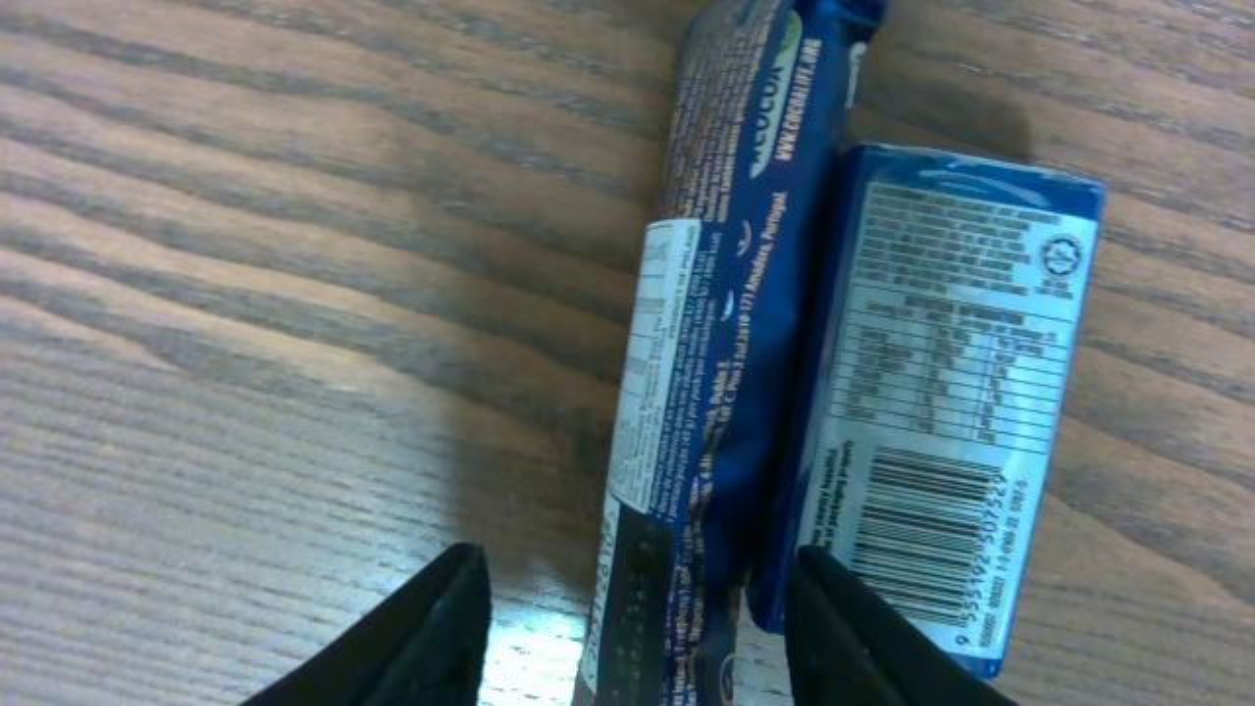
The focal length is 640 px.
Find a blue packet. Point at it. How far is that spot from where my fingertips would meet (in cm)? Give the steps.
Where the fingertips would meet: at (625, 579), depth ≈ 9.5 cm
Blue packet: at (965, 232), depth ≈ 9.4 cm
Ahead = object depth − fingertip depth = 9.4 − 9.5 = -0.1 cm
Right of the fingertips ≈ 5.0 cm
Down from the fingertips ≈ -5.2 cm
Straight-line distance = √(ahead² + right² + down²) = √((-0.1)² + 5.0² + (-5.2)²) = 7.2 cm
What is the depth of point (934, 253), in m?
0.09
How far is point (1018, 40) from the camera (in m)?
0.12
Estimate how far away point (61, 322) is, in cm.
11.9
